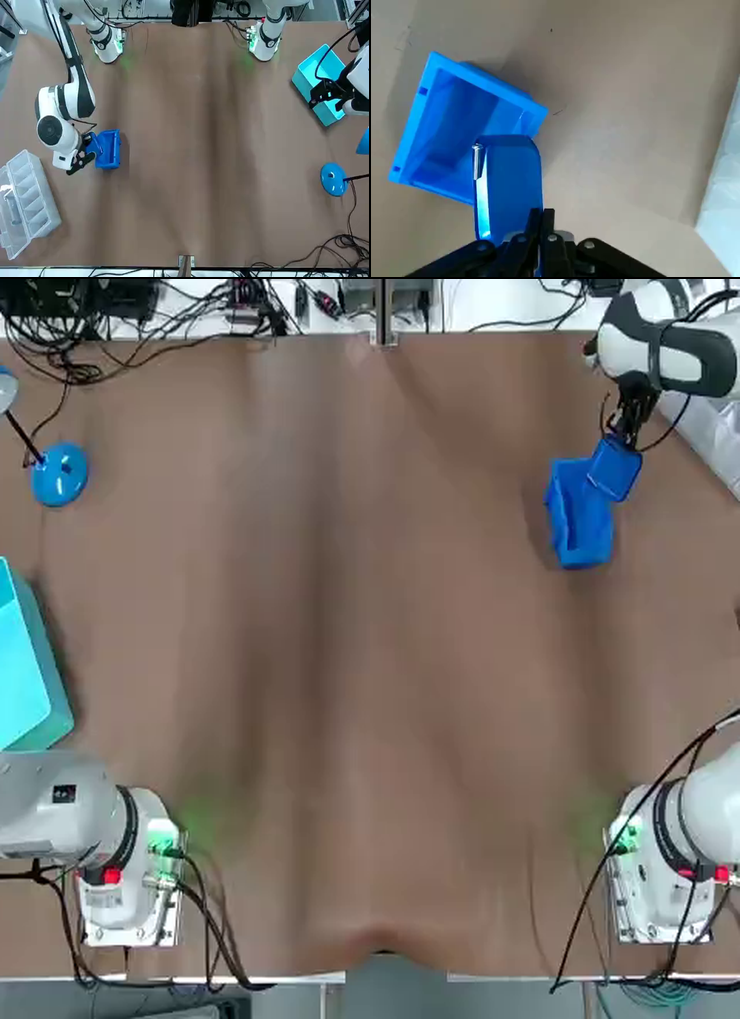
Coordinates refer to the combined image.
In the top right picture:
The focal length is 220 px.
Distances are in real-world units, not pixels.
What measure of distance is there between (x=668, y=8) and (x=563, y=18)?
0.126 meters

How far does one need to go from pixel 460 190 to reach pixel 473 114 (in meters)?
0.102

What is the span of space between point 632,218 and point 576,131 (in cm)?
20.4

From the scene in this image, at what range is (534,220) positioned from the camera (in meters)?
0.130

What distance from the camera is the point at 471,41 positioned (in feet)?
0.834

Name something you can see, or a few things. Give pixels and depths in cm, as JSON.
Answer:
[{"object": "small parts tray", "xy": [457, 127], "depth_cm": 28.8}]

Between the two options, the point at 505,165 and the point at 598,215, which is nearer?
the point at 505,165

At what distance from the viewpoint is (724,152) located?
33.9 centimetres

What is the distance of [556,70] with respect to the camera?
27.7 centimetres

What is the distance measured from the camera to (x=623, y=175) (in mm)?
354

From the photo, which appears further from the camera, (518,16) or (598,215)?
(598,215)

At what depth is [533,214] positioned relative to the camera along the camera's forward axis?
139 mm

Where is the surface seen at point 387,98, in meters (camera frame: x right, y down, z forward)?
(-0.205, -0.049, 0.268)

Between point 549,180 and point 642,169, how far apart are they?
0.489ft

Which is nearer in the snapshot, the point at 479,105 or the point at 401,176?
the point at 401,176

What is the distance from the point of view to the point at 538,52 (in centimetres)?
26.7

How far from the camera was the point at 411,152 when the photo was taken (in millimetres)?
227

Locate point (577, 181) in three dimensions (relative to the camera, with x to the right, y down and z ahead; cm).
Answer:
(3.3, 6.5, 34.8)
